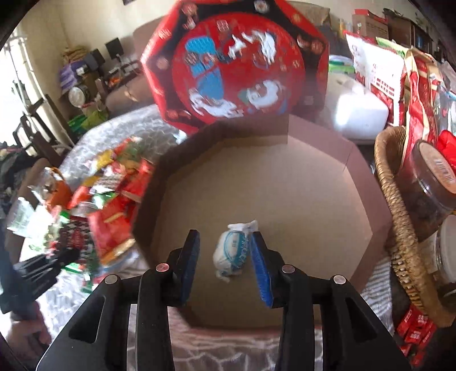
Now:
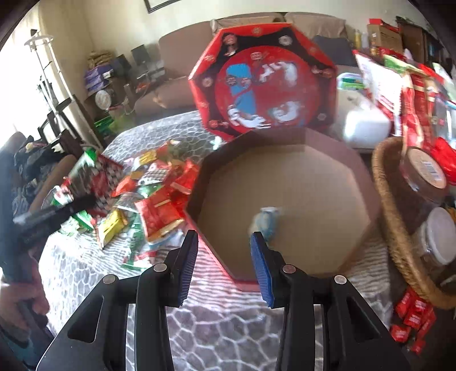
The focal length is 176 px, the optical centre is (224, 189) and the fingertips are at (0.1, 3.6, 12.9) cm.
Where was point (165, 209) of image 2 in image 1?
[117, 224]
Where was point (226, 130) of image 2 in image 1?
[188, 121]
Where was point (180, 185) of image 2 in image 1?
[133, 194]
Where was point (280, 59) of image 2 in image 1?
[253, 30]
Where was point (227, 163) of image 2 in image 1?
[189, 163]
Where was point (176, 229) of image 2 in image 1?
[131, 249]
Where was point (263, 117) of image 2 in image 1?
[233, 102]
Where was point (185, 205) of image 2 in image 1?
[133, 221]
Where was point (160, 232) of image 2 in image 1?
[113, 252]
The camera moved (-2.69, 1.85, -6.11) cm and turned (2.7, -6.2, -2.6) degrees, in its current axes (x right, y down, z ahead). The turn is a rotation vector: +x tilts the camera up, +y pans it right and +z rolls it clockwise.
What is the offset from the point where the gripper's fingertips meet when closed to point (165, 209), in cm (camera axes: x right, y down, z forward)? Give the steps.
In image 1: (117, 224)
Lens distortion: too large to triangulate
Depth ≈ 26.7 cm
Right of the camera ≈ -9.3 cm
Down from the camera ≈ 3.1 cm
From the fingertips = (right, down, depth) - fingertips = (-9.3, 3.1, 26.7) - (0.1, 3.6, 12.9) = (-9.4, -0.5, 13.8) cm
Is that point where the fingertips would close? no
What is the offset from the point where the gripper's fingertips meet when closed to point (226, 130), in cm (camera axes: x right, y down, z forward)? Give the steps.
In image 1: (188, 121)
Lens distortion: too large to triangulate
Depth ≈ 32.5 cm
Right of the camera ≈ 0.4 cm
Down from the camera ≈ -11.4 cm
From the fingertips = (right, down, depth) - fingertips = (0.4, -11.4, 32.5) - (0.1, 3.6, 12.9) = (0.3, -15.0, 19.6) cm
Is that point where the fingertips would close? no
